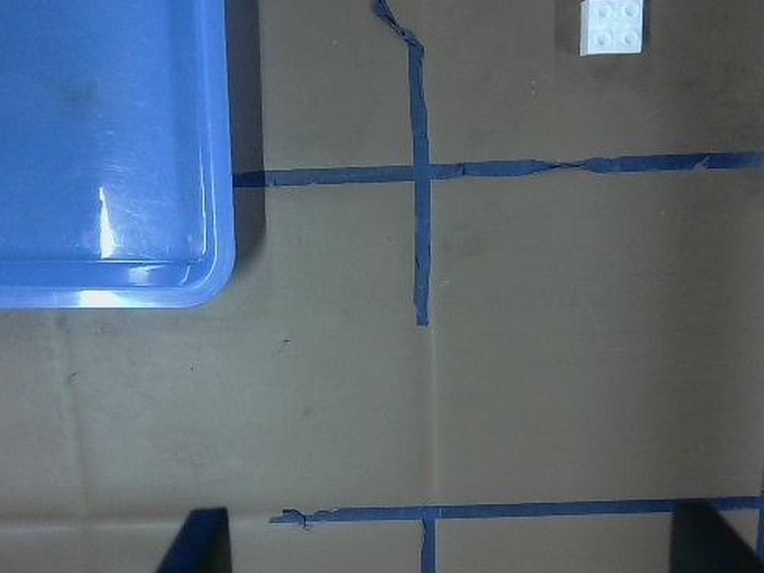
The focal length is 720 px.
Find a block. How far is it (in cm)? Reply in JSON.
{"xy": [610, 17], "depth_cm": 42.2}
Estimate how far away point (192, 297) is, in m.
0.445
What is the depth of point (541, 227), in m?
0.468
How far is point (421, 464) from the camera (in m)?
0.503
